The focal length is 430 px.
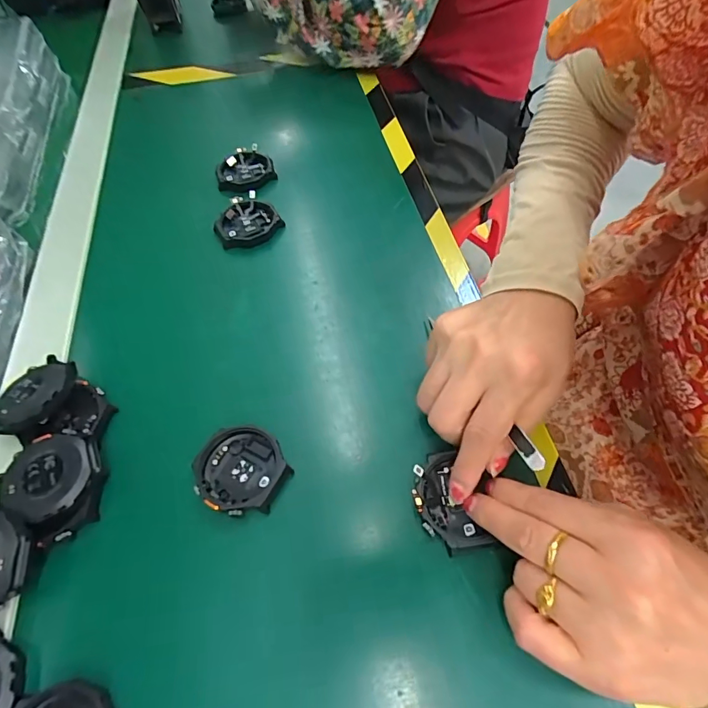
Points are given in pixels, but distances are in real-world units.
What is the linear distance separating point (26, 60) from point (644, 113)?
23.26 inches

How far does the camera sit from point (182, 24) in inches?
22.63

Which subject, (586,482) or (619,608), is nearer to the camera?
(619,608)

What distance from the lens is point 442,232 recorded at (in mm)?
378

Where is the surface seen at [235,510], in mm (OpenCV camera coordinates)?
(-64, 85, 238)

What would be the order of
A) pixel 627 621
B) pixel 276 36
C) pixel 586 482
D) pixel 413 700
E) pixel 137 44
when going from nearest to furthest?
pixel 627 621
pixel 413 700
pixel 586 482
pixel 276 36
pixel 137 44

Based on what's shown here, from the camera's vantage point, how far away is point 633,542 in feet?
0.561

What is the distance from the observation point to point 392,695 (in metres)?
0.198

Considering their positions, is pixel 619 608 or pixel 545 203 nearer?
pixel 619 608

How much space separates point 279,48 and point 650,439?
22.08 inches

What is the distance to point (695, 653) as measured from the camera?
16.6 cm

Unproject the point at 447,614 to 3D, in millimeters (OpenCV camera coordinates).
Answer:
(47, 130, 216)

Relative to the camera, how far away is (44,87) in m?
0.476

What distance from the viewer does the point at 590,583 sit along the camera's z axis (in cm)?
17.4

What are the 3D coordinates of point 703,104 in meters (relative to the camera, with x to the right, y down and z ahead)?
(0.169, -0.121, 0.199)

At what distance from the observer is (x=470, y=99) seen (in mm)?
633

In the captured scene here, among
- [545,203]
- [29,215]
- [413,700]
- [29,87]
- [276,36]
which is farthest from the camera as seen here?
[276,36]

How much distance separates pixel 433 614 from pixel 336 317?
0.194m

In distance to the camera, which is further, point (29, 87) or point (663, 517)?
point (29, 87)

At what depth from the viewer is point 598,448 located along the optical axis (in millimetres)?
320

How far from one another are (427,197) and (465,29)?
1.157ft

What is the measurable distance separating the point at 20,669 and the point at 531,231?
0.359 meters

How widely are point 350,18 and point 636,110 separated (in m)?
0.327
